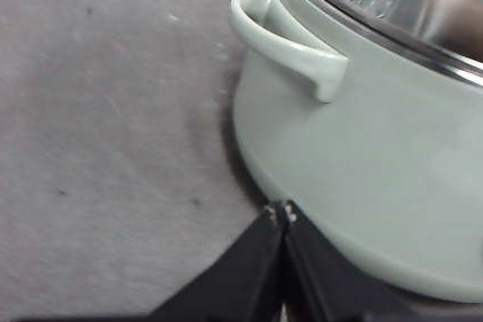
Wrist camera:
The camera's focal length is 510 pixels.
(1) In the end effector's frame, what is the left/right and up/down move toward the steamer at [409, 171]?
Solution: 5.7 centimeters to the right and 3.2 centimeters down.
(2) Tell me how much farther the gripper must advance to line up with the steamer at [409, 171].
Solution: Around 9.0 centimeters.
